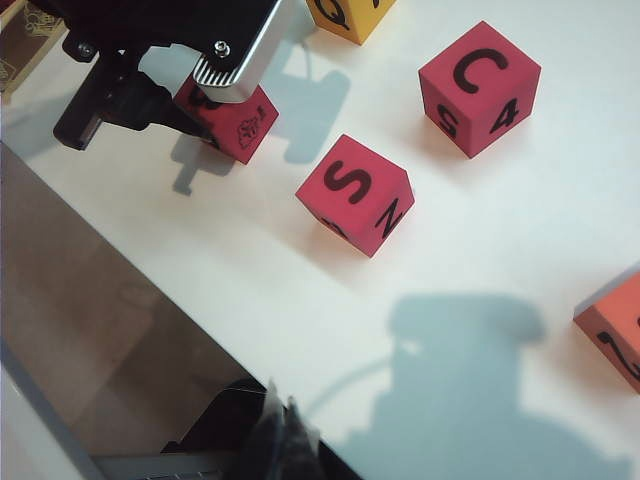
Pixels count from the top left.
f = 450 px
Q: To widen the gap between the cube near (610, 322) and the block near (478, 85) by nudging only the block near (478, 85), which side of the block near (478, 85) do you touch, right or left, in the camera's view?
A: Right.
Q: If you number the objects in this photo along a horizontal line so that the block near (478, 85) gets a larger number than the cube near (610, 322), do you start counting from the left or right?
A: Right.
